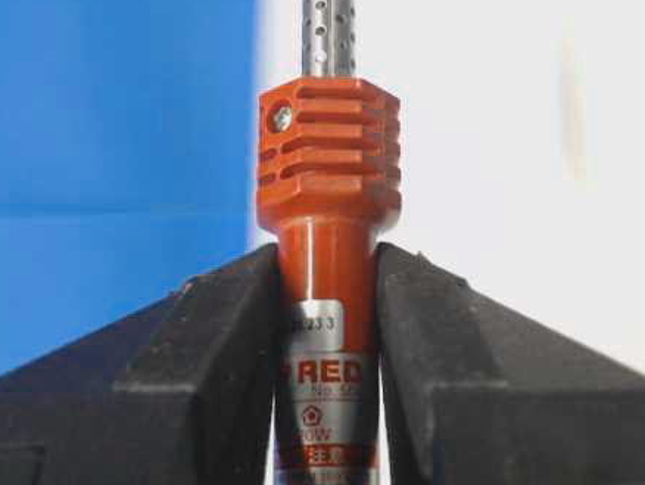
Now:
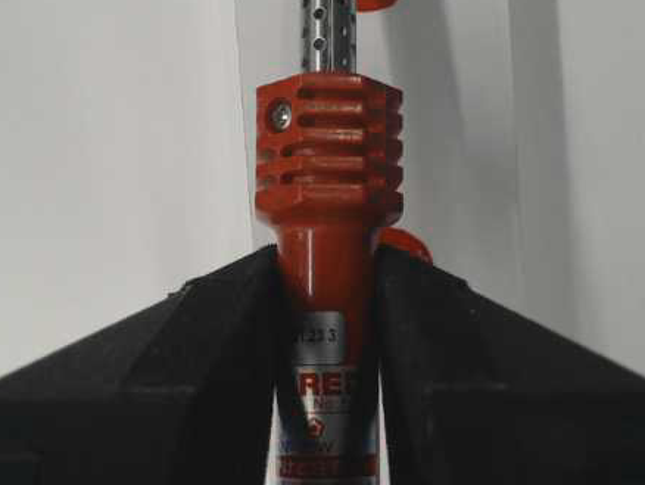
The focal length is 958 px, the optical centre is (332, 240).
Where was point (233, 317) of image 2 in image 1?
on the gripper
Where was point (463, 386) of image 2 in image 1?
on the gripper
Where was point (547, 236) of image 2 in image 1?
out of view
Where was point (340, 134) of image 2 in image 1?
moved
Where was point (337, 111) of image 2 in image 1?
moved
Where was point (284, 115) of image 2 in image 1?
moved
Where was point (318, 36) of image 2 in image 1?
moved
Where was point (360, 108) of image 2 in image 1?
moved
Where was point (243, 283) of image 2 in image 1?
on the gripper
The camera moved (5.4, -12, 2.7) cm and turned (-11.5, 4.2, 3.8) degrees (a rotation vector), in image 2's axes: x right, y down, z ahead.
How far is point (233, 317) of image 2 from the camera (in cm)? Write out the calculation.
Match in image 1: it moves with the camera, so can't triangulate
Estimated depth ≈ 10.8 cm
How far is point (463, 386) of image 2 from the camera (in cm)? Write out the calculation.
Match in image 1: it moves with the camera, so can't triangulate
Estimated depth ≈ 8.4 cm
